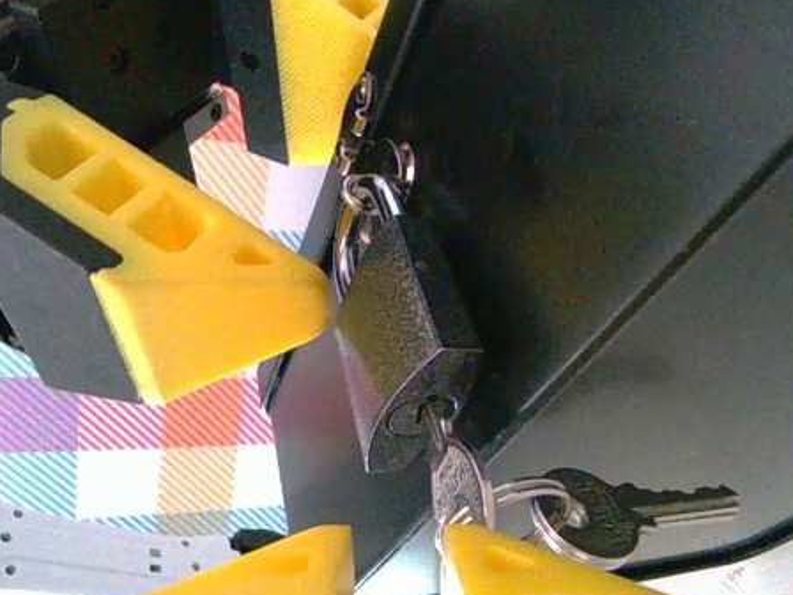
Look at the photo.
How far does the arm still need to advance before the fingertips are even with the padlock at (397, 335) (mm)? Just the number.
29
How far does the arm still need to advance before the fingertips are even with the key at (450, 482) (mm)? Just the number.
15
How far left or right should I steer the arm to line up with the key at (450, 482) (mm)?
right by 8
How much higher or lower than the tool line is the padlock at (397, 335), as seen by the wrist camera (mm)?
up by 18
